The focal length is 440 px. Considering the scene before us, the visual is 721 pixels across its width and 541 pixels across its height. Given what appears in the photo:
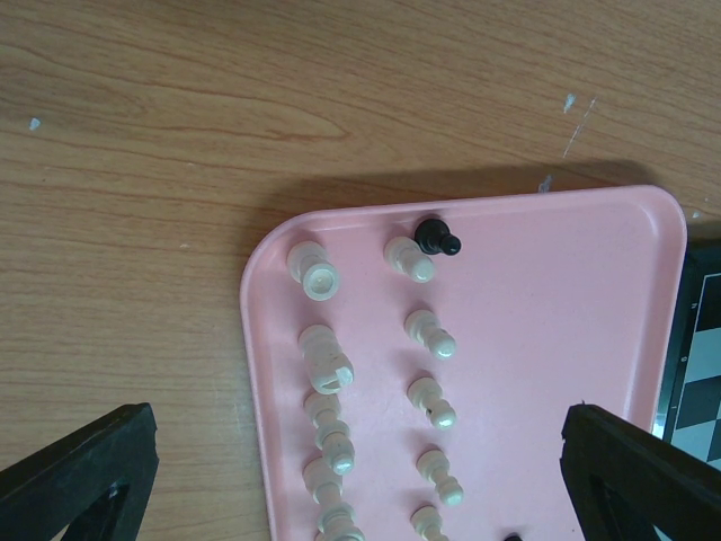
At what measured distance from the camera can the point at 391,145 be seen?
0.595ft

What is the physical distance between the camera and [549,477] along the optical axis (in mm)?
259

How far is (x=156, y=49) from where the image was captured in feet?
0.49

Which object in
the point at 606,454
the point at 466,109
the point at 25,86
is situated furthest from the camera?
the point at 466,109

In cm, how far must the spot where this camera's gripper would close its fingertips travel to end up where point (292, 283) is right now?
9.8

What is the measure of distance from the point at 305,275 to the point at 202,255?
0.161ft

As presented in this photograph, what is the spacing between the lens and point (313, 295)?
15.5cm

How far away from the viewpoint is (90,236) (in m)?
0.16

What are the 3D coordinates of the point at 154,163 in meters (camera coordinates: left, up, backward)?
(0.073, 0.040, -0.160)

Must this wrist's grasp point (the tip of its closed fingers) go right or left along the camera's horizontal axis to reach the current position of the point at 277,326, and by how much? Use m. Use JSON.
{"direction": "left", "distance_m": 0.034}

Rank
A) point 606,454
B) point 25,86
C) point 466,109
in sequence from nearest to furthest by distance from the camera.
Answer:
point 606,454 → point 25,86 → point 466,109

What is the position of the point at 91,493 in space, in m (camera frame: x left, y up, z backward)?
(0.044, -0.037, -0.073)

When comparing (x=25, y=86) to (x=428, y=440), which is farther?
(x=428, y=440)

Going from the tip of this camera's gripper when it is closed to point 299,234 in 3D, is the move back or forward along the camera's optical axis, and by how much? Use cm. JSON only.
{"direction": "forward", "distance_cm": 8.3}

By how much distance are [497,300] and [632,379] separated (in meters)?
0.11

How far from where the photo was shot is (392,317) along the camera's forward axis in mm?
201

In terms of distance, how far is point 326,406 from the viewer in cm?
19.4

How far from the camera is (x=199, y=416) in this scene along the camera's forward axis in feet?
0.63

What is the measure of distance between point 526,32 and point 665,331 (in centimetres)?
17.2

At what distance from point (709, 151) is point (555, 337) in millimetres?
125

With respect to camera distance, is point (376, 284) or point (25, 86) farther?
point (376, 284)

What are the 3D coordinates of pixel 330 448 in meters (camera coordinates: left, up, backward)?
(0.010, -0.068, -0.171)

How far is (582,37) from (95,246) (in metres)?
0.22

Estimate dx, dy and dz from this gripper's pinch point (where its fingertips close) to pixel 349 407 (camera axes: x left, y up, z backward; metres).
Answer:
(0.004, -0.029, -0.113)

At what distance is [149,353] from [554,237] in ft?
0.62

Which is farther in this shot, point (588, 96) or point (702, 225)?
point (702, 225)

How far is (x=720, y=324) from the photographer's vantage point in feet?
0.79
